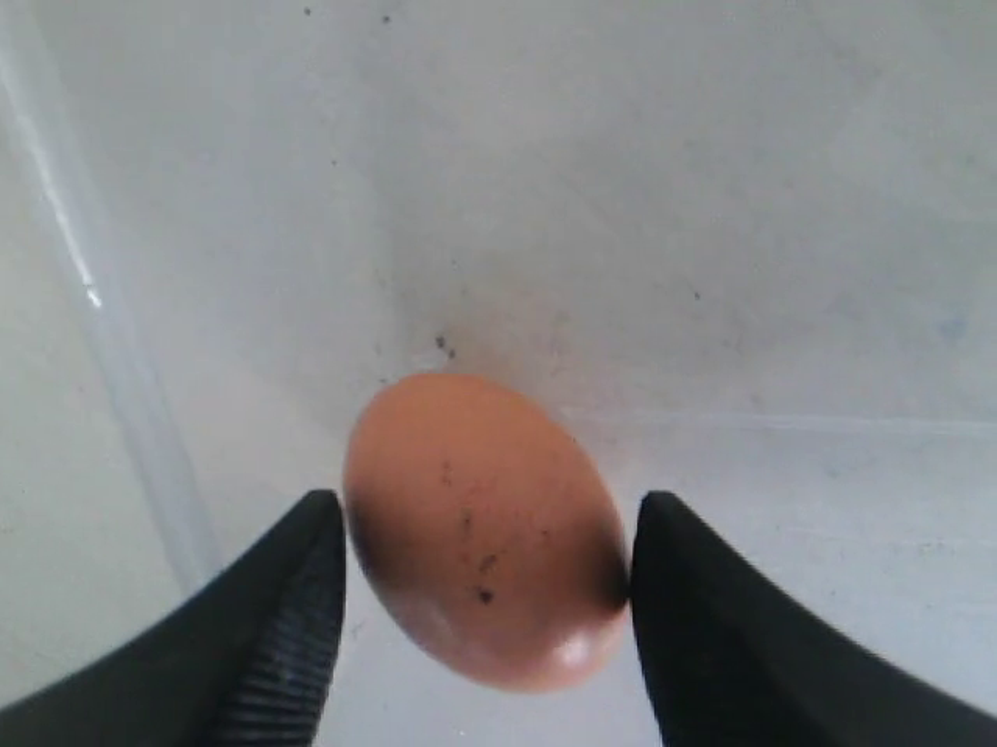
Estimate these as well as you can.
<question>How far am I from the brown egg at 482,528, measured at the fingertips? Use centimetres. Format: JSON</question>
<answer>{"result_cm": 0.8}</answer>
